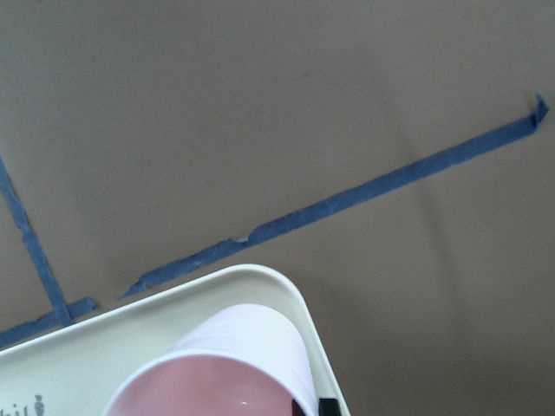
From the camera's point of view, is the point at (480, 177) or the point at (49, 213) farther away?
The point at (49, 213)
Report the depth value at the point at (520, 210).
Approximately 21.8 centimeters
How far off is the point at (110, 386) from the point at (480, 177)?
Approximately 25.7 centimeters
Work out how far the point at (110, 386) is from the camera's viewpoint.
Approximately 25.6 centimeters
Based on this photo, what's the distance between the point at (520, 210) and the point at (49, 213)?
Approximately 28.1 centimeters
Need depth of the point at (338, 85) from the camera.
Approximately 22.7 centimeters
Distance of the point at (155, 266) from the lens?
Approximately 24.9 centimeters
